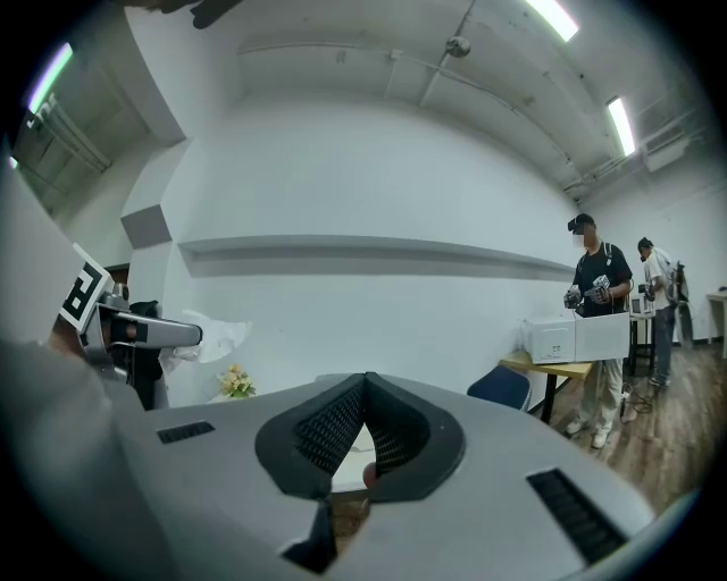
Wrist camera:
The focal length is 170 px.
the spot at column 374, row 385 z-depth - 9.4 cm
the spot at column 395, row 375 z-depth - 86.6 cm
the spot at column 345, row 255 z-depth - 93.3 cm
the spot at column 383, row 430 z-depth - 8.2 cm
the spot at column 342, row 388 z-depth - 8.9 cm
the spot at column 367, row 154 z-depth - 89.7 cm
